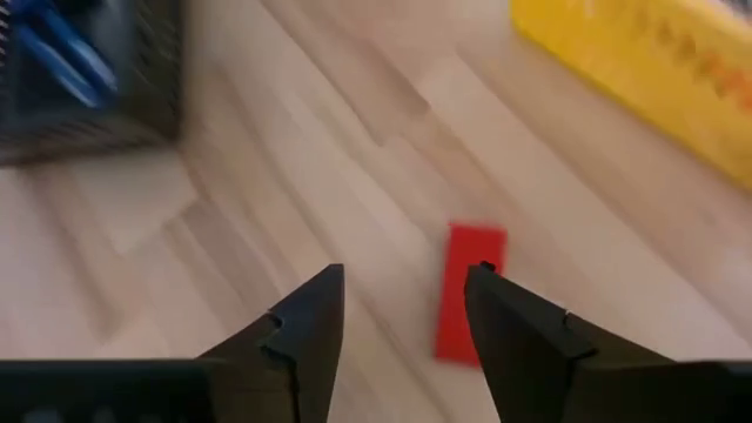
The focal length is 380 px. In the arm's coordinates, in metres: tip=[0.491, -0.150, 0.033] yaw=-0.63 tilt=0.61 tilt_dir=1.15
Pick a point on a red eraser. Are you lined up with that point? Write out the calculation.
Red eraser: pixel (476, 242)
Going straight down, the gripper lands at: (414, 285)
Error right in the image ~ 0.022 m
Error up in the image ~ 0.015 m
Image right, in the arm's axes = (cos(yaw), sin(yaw)) = (cos(-0.63), sin(-0.63)) = (0.808, -0.589)
Image up, in the arm's axes = (-sin(yaw), cos(yaw)) = (0.589, 0.808)
Move = error right * image right + error up * image up = 0.022 * (0.808, -0.589) + 0.015 * (0.589, 0.808) = (0.027, -0.001) m
Target = tip + move = (0.491, -0.150) + (0.027, -0.001) = (0.518, -0.151) m
Distance to move = sqrt(0.027**2 + (-0.001)**2) = 0.027 m
Lined up (within 0.02 m)? 0.027 >= 0.02, so no
